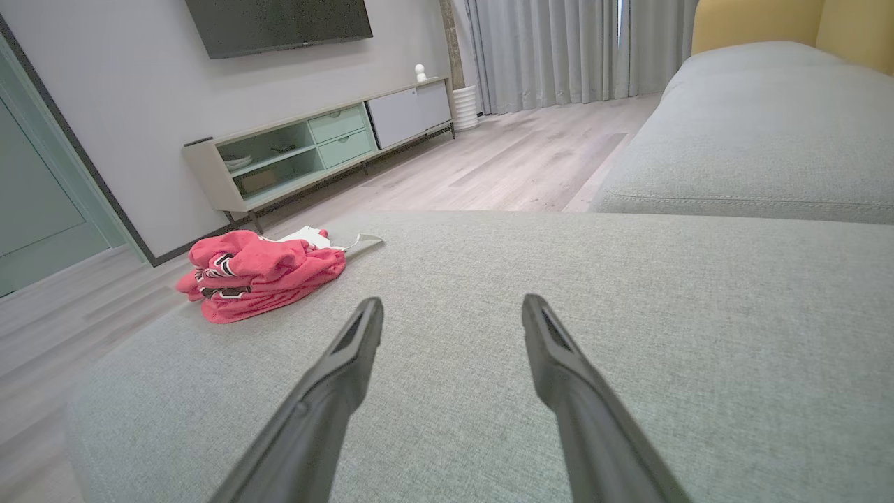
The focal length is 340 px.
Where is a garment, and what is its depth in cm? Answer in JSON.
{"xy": [255, 273], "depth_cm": 32.4}
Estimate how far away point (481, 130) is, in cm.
315.9
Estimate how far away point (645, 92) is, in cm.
300.8
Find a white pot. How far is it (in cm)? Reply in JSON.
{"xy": [464, 95], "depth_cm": 314.5}
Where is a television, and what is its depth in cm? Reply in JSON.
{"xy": [246, 26], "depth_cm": 188.7}
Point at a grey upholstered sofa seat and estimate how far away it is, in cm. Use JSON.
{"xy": [762, 142], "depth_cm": 50.0}
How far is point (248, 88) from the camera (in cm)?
201.8
